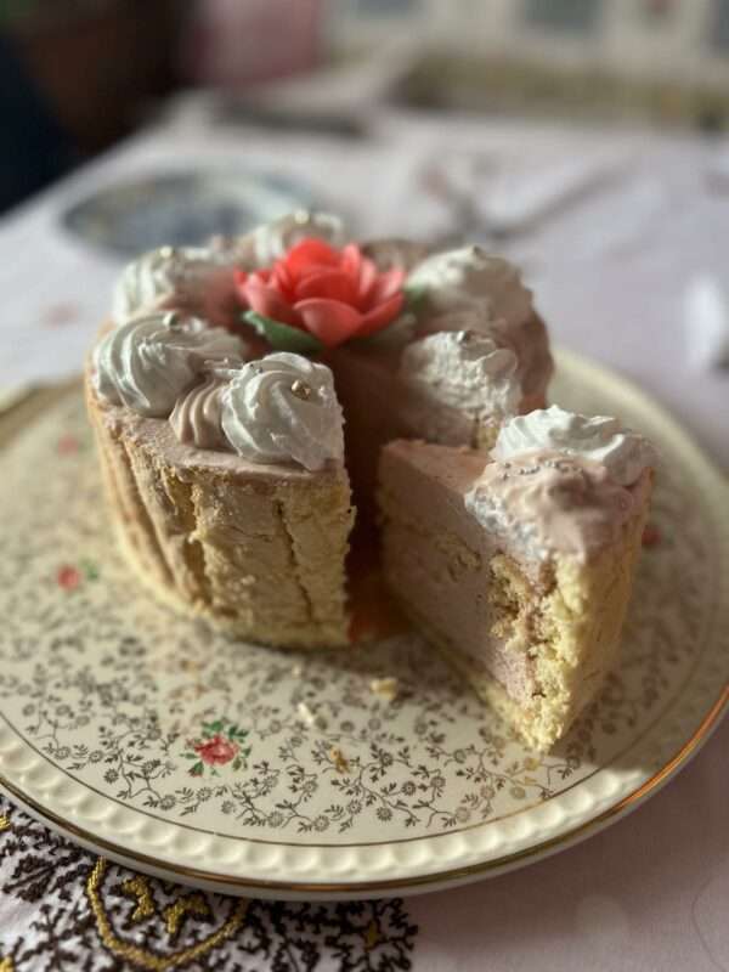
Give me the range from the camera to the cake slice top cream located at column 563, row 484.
about 40.2 centimetres
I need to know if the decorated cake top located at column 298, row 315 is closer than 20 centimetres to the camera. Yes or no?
no
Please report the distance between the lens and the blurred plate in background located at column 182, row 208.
about 72.7 centimetres
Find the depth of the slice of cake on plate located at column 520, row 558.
about 41.5 centimetres
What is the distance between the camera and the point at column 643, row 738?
about 42.1 centimetres
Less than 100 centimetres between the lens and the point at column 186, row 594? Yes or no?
yes
